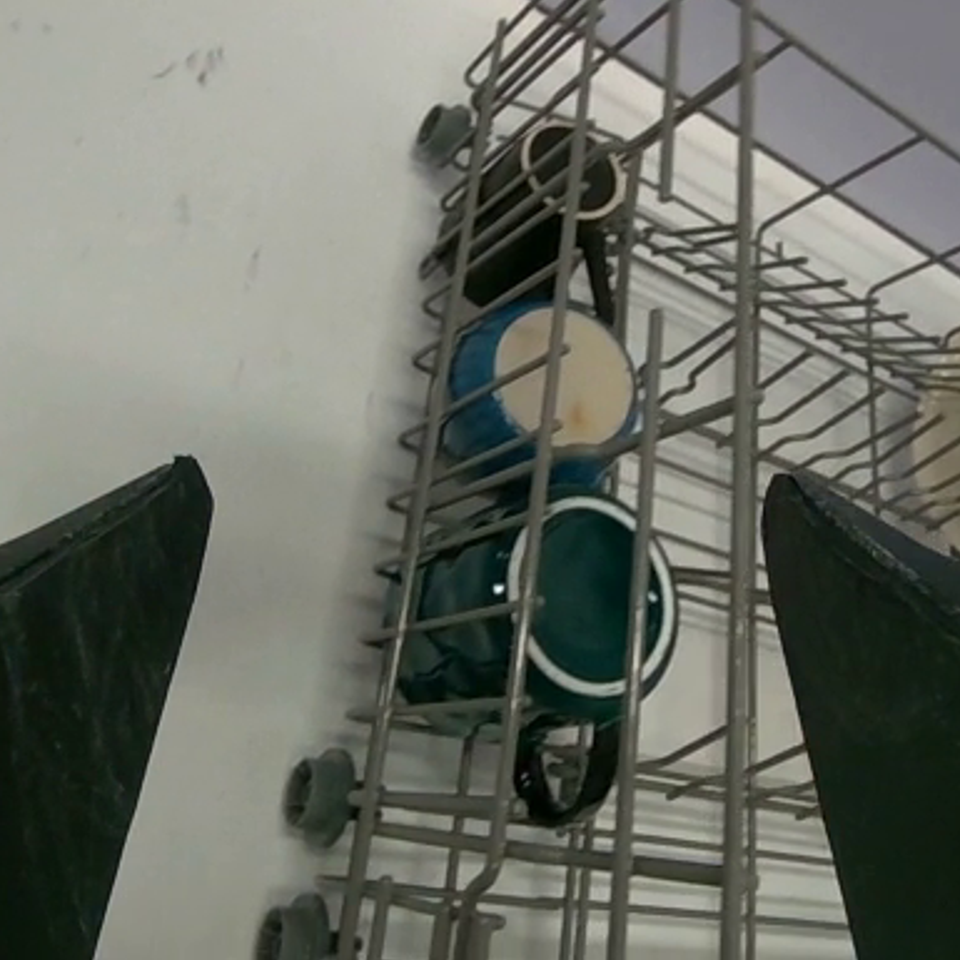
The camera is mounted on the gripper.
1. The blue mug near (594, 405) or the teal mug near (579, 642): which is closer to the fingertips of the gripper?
the teal mug
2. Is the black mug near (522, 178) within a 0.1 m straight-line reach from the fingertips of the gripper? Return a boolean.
false
